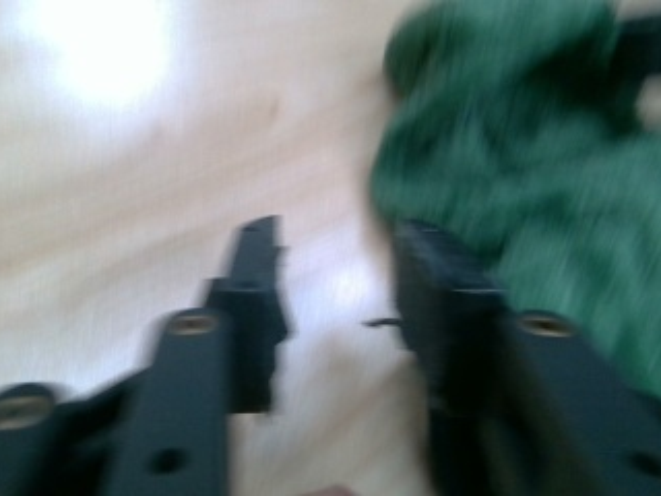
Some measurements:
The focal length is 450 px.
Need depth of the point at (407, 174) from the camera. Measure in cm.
approx. 15.3 centimetres
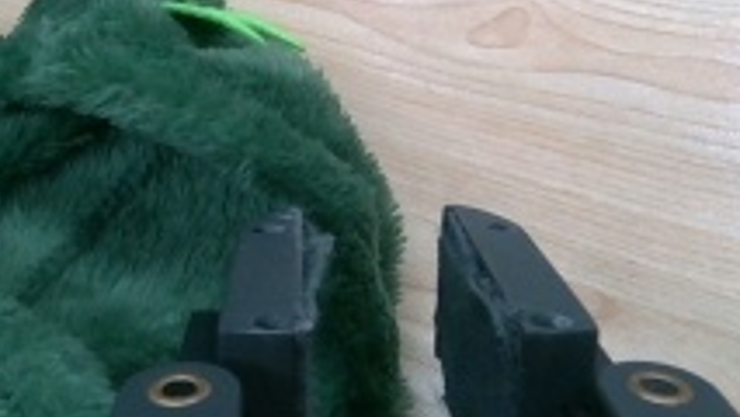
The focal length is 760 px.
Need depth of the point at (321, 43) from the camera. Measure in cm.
approx. 18.1 centimetres
